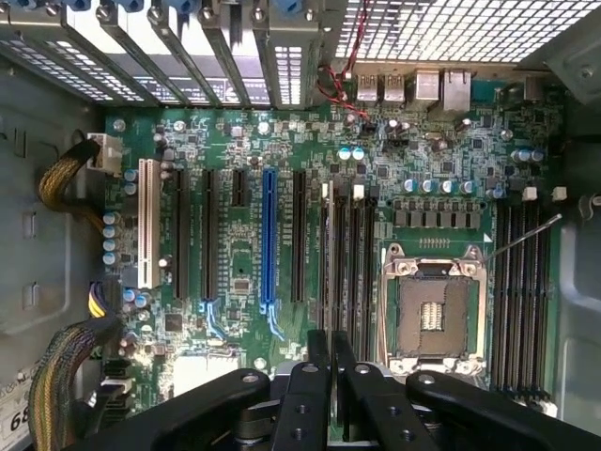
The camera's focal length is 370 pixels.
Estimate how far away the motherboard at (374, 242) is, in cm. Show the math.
Physical size ≈ 31.1 cm
Edges: (103, 255), (552, 234)
Size in the image = √((552 − 103)² + (255 − 234)²) = 449 px
Distance = focal length × physical size ÷ size in the image = 370 × 31.1 ÷ 449 = 25.6 cm
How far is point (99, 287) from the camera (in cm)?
23.0
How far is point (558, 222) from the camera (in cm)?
26.0
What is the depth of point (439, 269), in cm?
25.9
